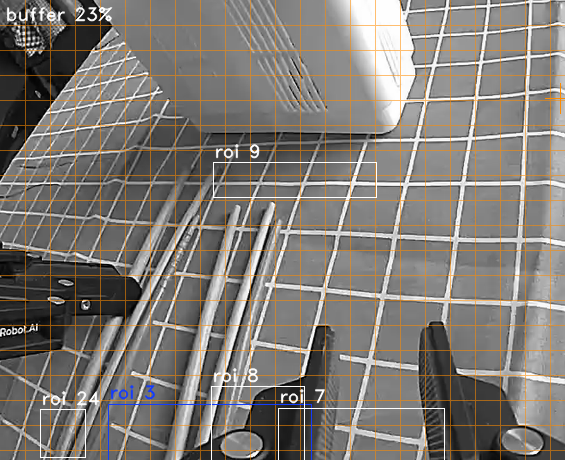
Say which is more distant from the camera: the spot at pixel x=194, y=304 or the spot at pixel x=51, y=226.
the spot at pixel x=51, y=226

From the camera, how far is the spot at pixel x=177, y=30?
0.238 m

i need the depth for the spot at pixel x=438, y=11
0.294 m

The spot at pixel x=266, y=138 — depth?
0.293 m

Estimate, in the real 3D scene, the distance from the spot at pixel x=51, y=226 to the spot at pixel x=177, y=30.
0.180 m

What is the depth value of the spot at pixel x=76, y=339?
0.273 m

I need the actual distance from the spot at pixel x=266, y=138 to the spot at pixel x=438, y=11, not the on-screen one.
0.132 m

